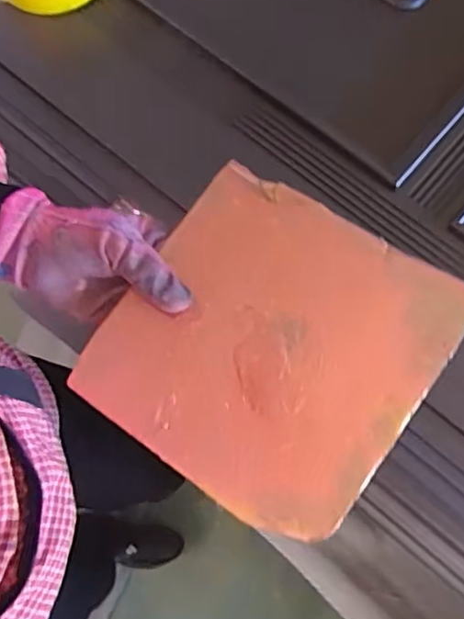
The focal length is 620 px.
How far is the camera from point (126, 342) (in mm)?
372

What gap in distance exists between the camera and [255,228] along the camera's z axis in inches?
14.88

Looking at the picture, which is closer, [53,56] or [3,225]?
[3,225]

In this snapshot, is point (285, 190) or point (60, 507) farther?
point (60, 507)

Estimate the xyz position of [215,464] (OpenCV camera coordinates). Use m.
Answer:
(-0.009, 0.088, 0.346)

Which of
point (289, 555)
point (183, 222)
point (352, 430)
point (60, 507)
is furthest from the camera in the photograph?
point (289, 555)

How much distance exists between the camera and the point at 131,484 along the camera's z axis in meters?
0.766

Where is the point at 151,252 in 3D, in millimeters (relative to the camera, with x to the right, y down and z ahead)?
(-47, -33, 365)

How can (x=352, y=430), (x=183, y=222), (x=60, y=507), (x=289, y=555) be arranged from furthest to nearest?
(x=289, y=555) → (x=60, y=507) → (x=183, y=222) → (x=352, y=430)

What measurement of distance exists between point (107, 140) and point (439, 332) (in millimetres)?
404

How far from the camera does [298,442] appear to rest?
34.3cm

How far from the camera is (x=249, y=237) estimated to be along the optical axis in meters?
0.377

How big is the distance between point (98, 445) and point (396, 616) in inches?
15.00

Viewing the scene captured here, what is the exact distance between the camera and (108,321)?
14.80 inches

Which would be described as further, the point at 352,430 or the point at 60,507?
the point at 60,507

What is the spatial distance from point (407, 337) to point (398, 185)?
0.903 feet

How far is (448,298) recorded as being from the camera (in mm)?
348

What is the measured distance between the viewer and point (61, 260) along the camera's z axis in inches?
14.35

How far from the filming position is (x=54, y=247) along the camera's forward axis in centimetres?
36.3

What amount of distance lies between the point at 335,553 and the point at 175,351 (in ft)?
1.211

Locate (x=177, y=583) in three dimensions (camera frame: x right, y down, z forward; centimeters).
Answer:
(-10.4, 53.4, 119.3)

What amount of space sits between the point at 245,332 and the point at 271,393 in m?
0.039

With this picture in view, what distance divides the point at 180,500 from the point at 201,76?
0.871 m
